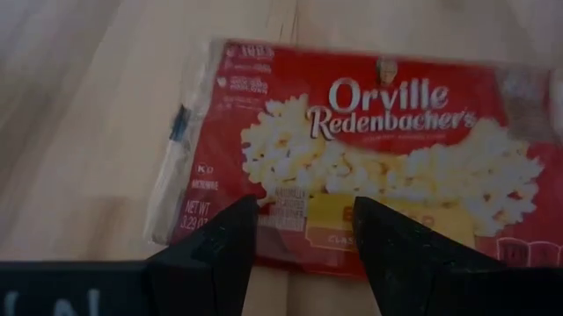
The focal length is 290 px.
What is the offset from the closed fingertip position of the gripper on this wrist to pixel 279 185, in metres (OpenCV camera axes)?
(-0.012, -0.009, 0.002)

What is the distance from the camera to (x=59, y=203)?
4.74 inches

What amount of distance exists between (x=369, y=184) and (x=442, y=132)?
3.9 cm

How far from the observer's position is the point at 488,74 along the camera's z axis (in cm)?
12.7

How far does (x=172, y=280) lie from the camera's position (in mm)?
41

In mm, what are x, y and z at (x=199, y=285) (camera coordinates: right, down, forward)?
(-15, 22, 51)

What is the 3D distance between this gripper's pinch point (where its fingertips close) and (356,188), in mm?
20

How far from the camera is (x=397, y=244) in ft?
0.240

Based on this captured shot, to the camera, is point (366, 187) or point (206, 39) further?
point (206, 39)

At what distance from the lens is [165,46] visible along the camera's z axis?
0.163 m

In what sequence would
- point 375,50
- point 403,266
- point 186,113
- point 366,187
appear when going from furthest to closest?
point 375,50 > point 186,113 > point 366,187 > point 403,266

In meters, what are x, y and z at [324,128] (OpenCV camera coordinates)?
(0.017, -0.014, 0.120)

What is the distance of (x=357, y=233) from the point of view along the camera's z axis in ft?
0.328

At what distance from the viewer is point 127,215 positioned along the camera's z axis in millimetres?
119

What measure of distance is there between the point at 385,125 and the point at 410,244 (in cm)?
6.3

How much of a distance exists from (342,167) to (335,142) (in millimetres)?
11

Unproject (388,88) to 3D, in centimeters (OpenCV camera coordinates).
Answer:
(4.6, -3.2, 12.6)

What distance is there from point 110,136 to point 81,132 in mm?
14

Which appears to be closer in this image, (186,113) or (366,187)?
(366,187)

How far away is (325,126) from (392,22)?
10.5 centimetres

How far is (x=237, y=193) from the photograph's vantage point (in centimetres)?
11.2

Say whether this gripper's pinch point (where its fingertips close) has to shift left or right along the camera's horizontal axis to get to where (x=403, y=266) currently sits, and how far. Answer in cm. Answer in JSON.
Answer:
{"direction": "right", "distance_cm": 2.0}

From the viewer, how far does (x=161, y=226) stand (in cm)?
10.9

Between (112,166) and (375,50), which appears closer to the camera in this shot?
(112,166)

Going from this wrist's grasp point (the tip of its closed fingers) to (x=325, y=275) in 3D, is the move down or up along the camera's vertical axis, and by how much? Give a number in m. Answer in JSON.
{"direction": "down", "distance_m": 0.026}

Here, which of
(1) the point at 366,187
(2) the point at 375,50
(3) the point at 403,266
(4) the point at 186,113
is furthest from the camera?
(2) the point at 375,50
